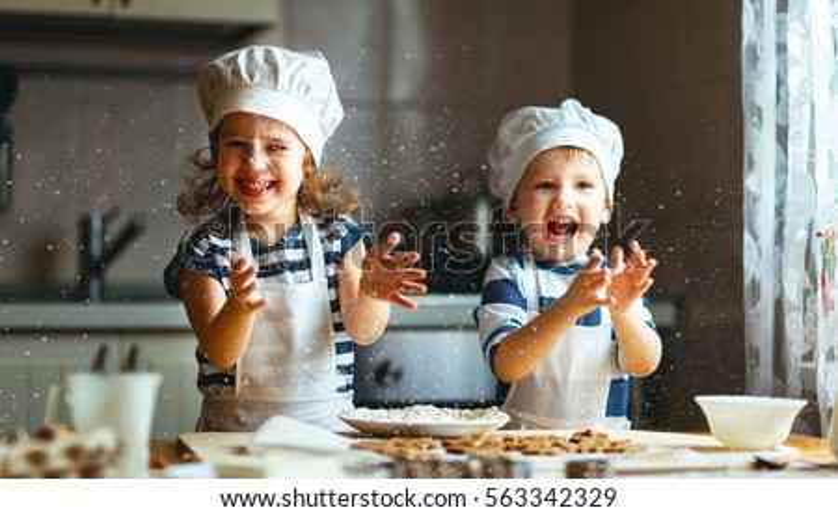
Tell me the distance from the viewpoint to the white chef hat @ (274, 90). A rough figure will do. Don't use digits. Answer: two hundred ninety-four centimetres
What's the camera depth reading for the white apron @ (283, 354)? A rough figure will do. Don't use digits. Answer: two hundred ninety-four centimetres
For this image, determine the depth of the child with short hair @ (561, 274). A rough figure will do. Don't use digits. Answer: three hundred six centimetres
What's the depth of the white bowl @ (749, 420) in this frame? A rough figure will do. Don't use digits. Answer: two hundred eighty-two centimetres
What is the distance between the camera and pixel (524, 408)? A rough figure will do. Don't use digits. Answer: three hundred six centimetres
